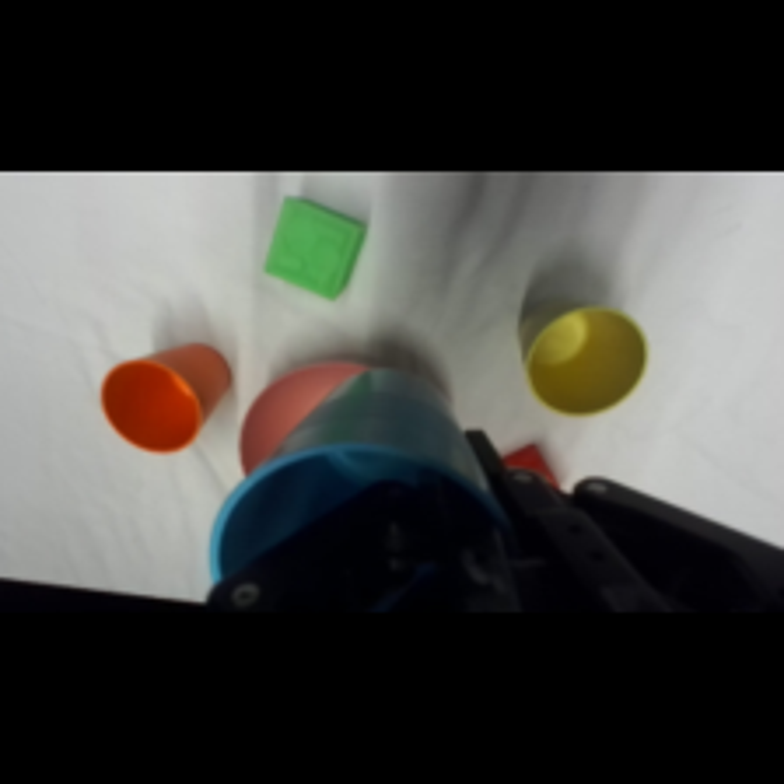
### Let me know the depth of the yellow cup. I need it in cm. Leave out the unit.
35.0

### How much is the width of the yellow cup? I need it in cm. Leave out the unit.
9.3

### Does the green block have a width larger than 3.5 cm?
Yep.

### closest to cam between the pink bowl and the green block?
green block

